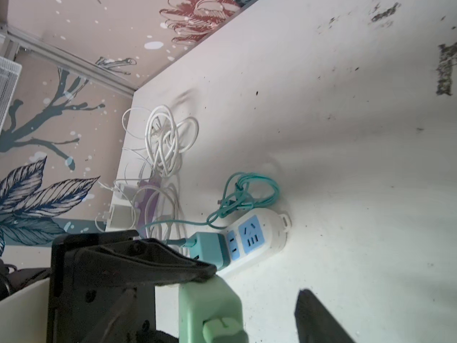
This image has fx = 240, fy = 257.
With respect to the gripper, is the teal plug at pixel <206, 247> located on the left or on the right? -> left
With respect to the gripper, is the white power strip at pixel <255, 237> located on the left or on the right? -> right
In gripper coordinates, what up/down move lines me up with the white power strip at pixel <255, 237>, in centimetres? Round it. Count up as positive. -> -12
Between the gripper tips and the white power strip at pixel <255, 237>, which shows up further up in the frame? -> the white power strip at pixel <255, 237>
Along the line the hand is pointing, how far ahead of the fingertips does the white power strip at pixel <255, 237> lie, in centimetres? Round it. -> 16
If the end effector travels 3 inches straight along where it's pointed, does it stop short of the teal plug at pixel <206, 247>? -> yes
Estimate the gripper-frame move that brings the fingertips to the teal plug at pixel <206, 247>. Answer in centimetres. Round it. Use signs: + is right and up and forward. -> -1, -14, 16
